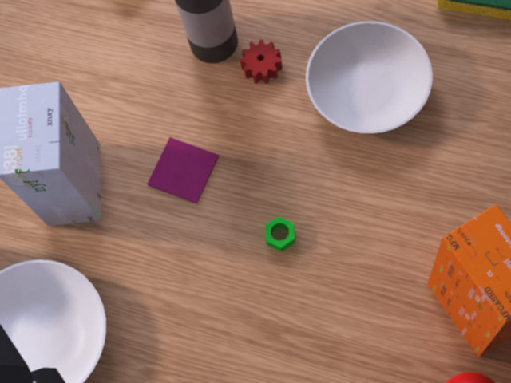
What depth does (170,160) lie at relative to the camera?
1.068 meters

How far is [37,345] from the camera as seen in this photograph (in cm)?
100.7

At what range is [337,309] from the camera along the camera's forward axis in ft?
3.257

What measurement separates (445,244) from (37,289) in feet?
1.516

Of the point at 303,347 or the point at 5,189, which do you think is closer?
the point at 303,347

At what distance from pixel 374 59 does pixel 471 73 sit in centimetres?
11.6

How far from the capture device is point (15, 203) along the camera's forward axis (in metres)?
1.073

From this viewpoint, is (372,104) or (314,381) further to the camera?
(372,104)

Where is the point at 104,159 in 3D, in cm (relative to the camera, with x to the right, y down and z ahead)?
(-18.0, -3.7, 108.1)

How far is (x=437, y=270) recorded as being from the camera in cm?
91.6

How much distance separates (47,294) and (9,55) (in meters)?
0.320

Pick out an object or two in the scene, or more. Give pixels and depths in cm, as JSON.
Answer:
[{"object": "tile", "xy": [183, 170], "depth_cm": 106.3}, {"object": "box", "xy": [49, 154], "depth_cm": 90.8}]

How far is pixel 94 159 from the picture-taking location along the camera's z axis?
1.053 metres

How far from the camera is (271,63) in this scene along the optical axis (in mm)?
1081

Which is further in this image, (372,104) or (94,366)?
(372,104)

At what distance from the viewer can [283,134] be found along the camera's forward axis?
1.071 meters

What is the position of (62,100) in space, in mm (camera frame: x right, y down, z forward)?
(-199, -94, 940)

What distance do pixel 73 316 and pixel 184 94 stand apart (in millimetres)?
296
